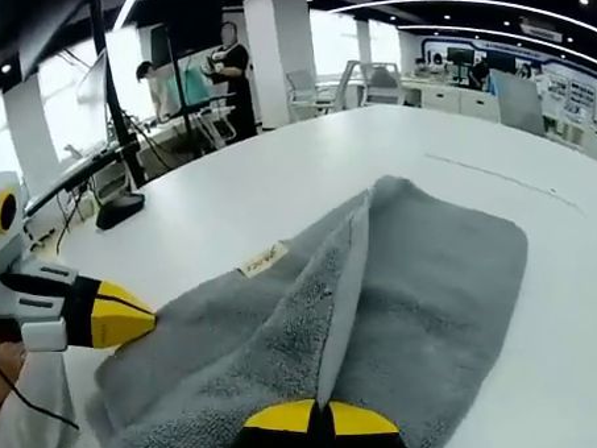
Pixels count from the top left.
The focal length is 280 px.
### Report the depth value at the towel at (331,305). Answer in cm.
13.8

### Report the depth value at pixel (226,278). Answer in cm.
19.7

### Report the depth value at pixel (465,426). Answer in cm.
9.1

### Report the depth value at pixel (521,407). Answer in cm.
8.7

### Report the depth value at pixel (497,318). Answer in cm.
12.1

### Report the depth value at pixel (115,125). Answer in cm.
62.3

